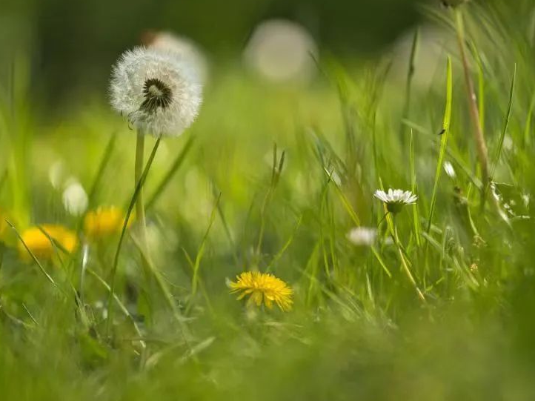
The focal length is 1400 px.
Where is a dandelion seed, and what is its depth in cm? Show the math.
Position in the image: (155, 91)
Opposite edges: (117, 63), (194, 119)
Apparent size = sqrt((194 - 117)^2 + (119 - 63)^2) = 95 px
True size ≈ 4.7 cm
Depth = focal length * true size / apparent size = 1400 * 4.7 / 95 = 69.3 cm
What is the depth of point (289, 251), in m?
0.75
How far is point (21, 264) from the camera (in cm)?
80.6
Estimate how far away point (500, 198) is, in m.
0.70
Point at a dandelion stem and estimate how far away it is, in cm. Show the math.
Position in the image: (472, 102)
Opposite edges: (456, 7), (484, 199)
Apparent size = sqrt((484 - 456)^2 + (199 - 7)^2) = 194 px
True size ≈ 9.8 cm
Depth = focal length * true size / apparent size = 1400 * 9.8 / 194 = 70.7 cm
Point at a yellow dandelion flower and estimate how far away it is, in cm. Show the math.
Position in the image: (263, 290)
Opposite edges: (230, 282), (291, 299)
Apparent size = sqrt((291 - 230)^2 + (299 - 282)^2) = 63 px
True size ≈ 3.0 cm
Depth = focal length * true size / apparent size = 1400 * 3.0 / 63 = 66.7 cm
